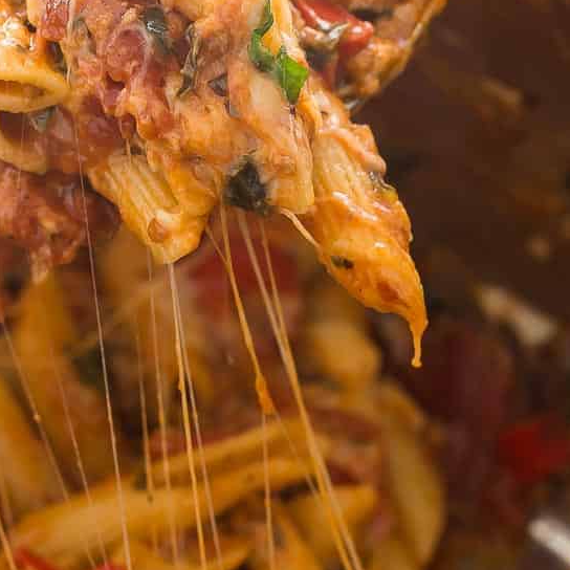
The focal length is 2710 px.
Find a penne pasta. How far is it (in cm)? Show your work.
Pixel: (144, 511)
Opposite edges: (15, 542), (309, 466)
Size in pixels = √((309 − 15)² + (542 − 466)²) = 304 px
Real size ≈ 5.3 cm
Depth = focal length × real size ÷ size in pixels = 2710 × 5.3 ÷ 304 = 47.2 cm
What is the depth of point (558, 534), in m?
0.53
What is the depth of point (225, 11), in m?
0.39
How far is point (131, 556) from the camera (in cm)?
46.7
